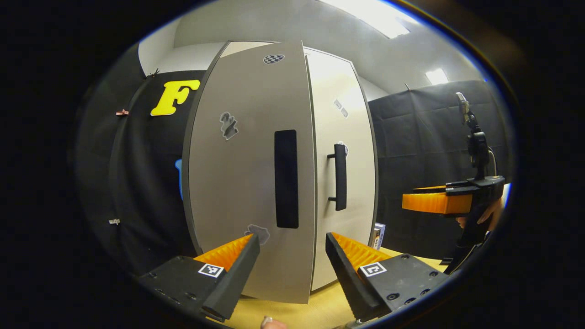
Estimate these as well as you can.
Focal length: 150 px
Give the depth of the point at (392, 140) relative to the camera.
Roughly 0.989 m from the viewpoint.
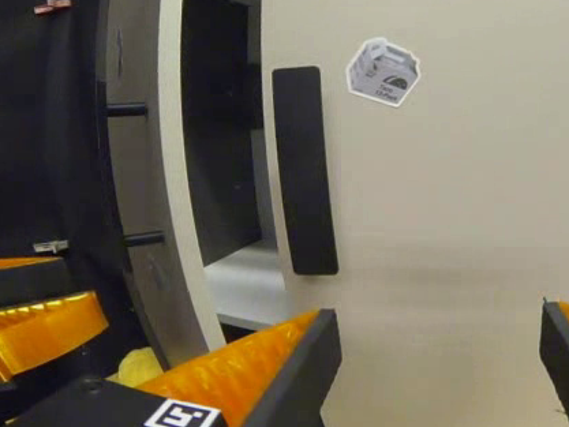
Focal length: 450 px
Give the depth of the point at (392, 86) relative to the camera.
Roughly 0.284 m from the viewpoint.
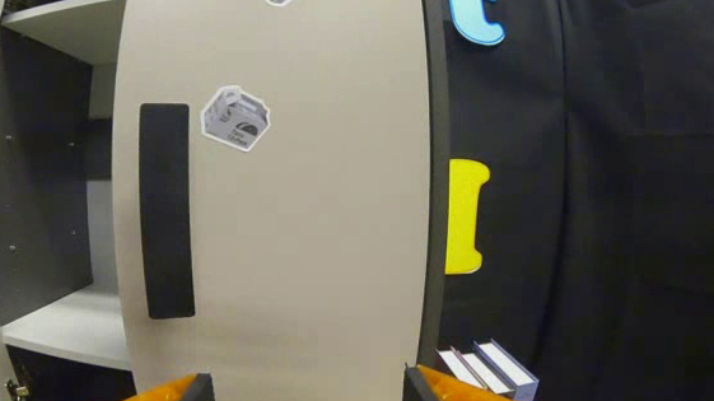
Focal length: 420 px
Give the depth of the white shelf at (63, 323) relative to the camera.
Roughly 0.397 m from the viewpoint.
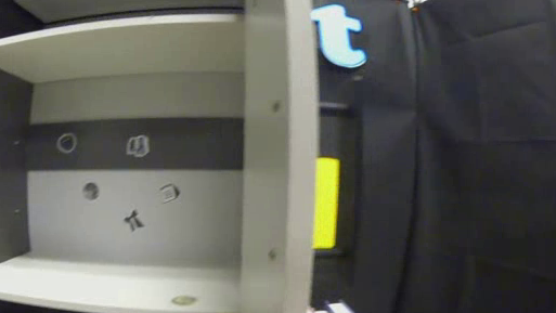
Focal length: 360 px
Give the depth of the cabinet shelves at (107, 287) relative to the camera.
Roughly 0.442 m from the viewpoint.
